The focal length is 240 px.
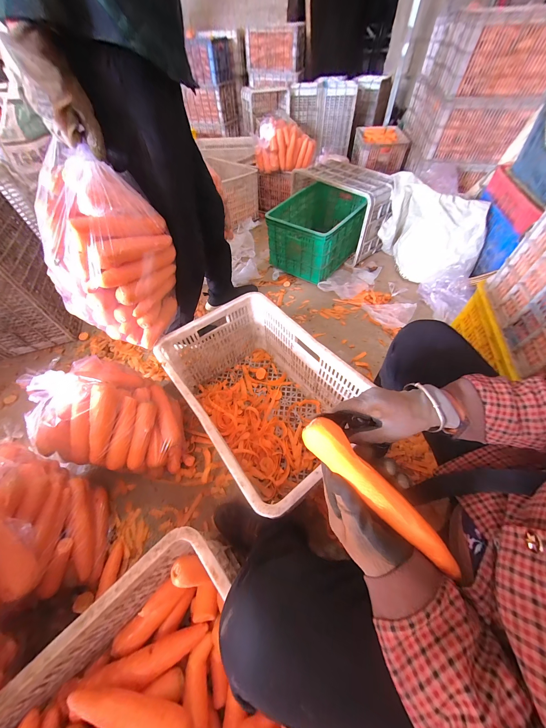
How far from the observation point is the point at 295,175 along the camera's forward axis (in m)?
1.265

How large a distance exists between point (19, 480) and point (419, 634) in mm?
663

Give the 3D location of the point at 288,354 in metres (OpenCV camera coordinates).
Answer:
(0.052, -0.031, 0.794)

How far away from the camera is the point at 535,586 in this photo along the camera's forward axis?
0.201 meters

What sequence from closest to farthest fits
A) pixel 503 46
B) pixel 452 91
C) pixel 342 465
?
1. pixel 342 465
2. pixel 503 46
3. pixel 452 91

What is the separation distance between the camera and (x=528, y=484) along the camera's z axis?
287 millimetres

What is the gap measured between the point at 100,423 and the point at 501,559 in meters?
0.729

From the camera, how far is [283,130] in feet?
4.467

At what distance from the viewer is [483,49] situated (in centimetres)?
114.6

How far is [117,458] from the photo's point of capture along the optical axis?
0.602 metres

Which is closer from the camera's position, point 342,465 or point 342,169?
point 342,465

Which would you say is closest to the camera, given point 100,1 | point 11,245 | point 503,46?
point 100,1

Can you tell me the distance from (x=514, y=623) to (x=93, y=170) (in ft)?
2.711

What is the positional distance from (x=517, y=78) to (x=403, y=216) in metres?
0.875

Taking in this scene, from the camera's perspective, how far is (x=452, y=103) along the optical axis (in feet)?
4.220

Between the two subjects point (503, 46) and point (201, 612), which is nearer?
point (201, 612)

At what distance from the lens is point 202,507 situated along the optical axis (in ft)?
2.167

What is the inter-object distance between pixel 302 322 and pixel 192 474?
2.359 feet

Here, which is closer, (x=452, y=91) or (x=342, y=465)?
(x=342, y=465)

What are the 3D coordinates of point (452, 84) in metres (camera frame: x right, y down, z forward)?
(0.959, -1.488, 1.272)

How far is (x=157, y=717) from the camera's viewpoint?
376 mm

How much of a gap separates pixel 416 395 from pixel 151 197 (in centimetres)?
68.9

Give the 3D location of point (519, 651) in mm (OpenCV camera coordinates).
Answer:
(203, 237, 197)
